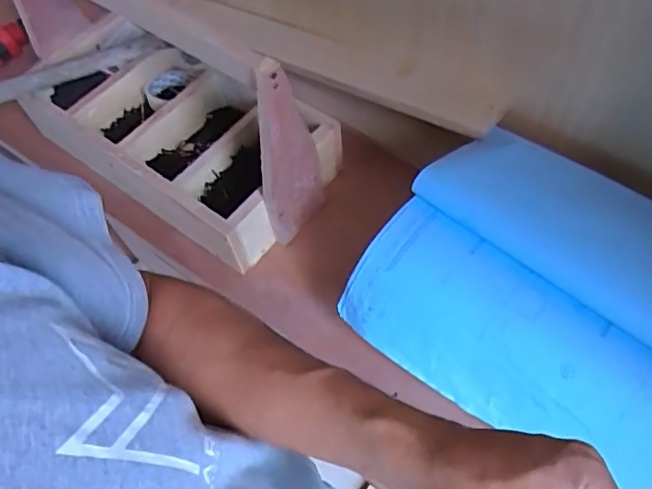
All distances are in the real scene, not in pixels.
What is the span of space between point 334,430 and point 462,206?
437mm

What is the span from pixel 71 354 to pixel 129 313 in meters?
0.109

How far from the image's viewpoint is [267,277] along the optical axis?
83.5cm

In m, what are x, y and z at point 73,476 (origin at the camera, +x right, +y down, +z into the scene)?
(-0.087, 0.081, 0.201)

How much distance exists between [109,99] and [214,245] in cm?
33.4

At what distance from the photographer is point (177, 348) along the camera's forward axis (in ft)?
1.158

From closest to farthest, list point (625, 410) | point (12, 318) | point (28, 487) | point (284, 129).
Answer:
point (28, 487), point (12, 318), point (625, 410), point (284, 129)

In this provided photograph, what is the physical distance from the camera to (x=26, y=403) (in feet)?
0.660

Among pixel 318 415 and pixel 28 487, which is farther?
pixel 318 415

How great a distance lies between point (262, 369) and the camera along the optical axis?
332mm

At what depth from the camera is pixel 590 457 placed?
25.1 cm

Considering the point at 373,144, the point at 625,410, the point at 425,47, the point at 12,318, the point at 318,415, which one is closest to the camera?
the point at 12,318

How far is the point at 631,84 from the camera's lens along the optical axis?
630 millimetres

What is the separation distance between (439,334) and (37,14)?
764 millimetres

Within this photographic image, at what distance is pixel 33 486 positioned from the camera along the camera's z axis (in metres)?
0.187

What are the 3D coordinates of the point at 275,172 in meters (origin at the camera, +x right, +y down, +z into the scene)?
(-0.061, -0.090, 0.709)

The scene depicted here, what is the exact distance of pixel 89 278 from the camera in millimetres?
312

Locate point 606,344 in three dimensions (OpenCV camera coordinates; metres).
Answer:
(0.310, 0.110, 0.595)

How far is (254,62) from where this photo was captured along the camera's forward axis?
0.613 meters

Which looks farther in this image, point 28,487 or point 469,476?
point 469,476

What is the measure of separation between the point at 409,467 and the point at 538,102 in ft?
1.944

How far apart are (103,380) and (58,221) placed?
12.3 centimetres

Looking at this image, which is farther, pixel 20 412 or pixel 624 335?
pixel 624 335
